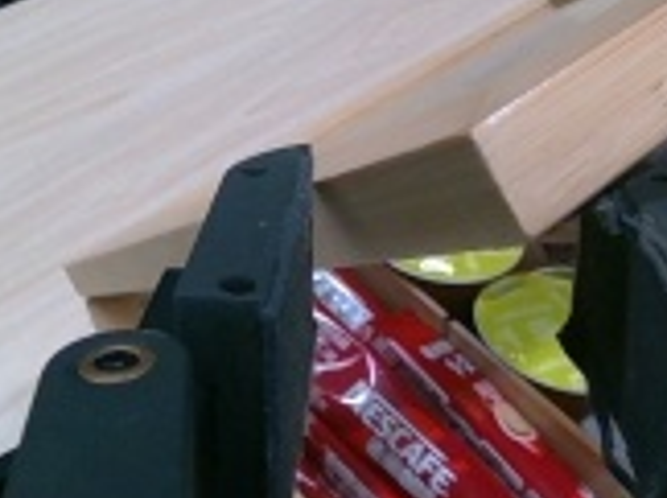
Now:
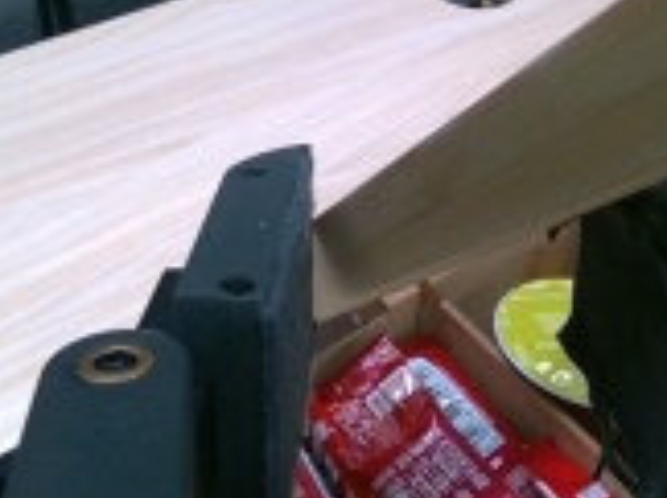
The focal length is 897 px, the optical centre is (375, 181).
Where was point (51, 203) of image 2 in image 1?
[4, 159]
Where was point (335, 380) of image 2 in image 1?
hidden
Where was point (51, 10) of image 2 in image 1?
out of view
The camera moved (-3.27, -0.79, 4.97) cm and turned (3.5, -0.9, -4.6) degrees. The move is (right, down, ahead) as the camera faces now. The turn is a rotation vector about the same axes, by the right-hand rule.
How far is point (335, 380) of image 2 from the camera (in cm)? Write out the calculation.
Match in image 1: hidden, so can't triangulate
Depth ≈ 23.7 cm
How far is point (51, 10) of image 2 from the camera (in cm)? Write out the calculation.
Match in image 1: out of view, so can't triangulate
Depth ≈ 115.1 cm
